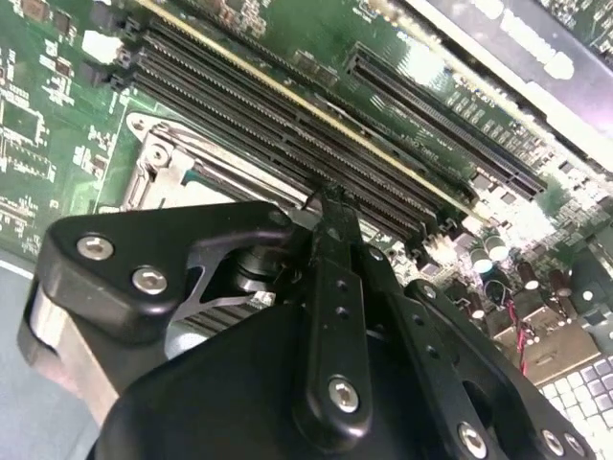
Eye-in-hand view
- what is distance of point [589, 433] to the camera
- 15.0 cm
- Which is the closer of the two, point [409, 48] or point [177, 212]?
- point [177, 212]
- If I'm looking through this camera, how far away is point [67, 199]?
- 18.4 cm
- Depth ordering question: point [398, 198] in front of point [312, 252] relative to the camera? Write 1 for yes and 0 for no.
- 0
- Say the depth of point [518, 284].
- 18.5 cm
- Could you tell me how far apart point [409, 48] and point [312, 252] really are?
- 7.8 cm
